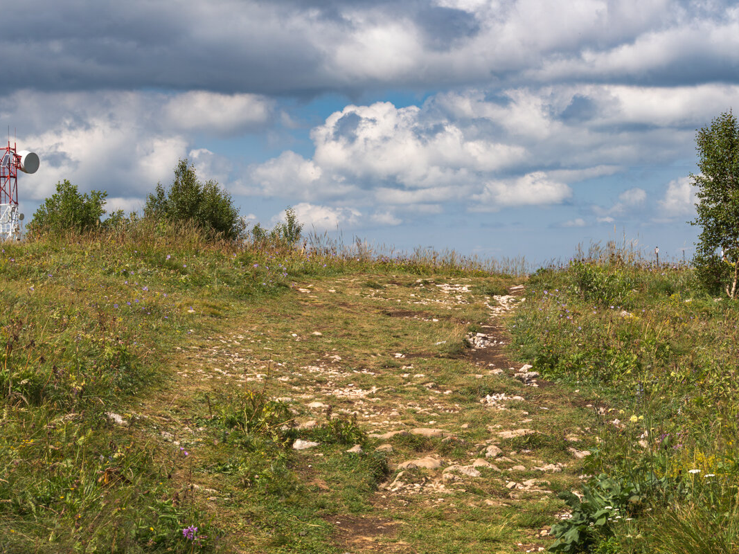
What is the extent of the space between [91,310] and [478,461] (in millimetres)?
5507

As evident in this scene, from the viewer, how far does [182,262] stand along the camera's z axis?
13.3 metres

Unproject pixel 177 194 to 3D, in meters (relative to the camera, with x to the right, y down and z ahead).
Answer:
(-10.76, -4.60, 33.22)

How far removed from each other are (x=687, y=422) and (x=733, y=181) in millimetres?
9510

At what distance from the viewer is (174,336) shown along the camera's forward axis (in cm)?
841

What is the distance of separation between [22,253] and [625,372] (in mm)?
11682

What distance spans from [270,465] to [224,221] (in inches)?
1173

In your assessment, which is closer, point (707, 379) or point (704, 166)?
point (707, 379)

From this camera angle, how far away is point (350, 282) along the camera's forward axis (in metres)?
14.9

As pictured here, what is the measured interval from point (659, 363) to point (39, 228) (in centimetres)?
1479

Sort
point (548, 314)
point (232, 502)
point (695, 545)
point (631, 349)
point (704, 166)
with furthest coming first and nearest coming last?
point (704, 166), point (548, 314), point (631, 349), point (232, 502), point (695, 545)

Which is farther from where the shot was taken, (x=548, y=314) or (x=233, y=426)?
(x=548, y=314)

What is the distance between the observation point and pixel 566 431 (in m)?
5.95

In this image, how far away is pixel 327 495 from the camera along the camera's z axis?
179 inches

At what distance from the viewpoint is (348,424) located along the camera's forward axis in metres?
5.62

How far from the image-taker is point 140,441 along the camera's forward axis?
4.70 meters

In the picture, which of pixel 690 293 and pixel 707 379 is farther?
pixel 690 293

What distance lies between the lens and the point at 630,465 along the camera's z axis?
3813 millimetres

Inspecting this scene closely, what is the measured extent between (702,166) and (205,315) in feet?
37.0

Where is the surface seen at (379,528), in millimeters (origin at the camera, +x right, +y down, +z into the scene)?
(74, 1782, 4152)

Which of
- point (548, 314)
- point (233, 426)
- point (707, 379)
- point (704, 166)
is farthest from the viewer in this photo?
point (704, 166)

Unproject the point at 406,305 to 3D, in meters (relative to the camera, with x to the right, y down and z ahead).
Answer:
(0.81, 0.62, 12.90)

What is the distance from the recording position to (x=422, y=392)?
7356 mm
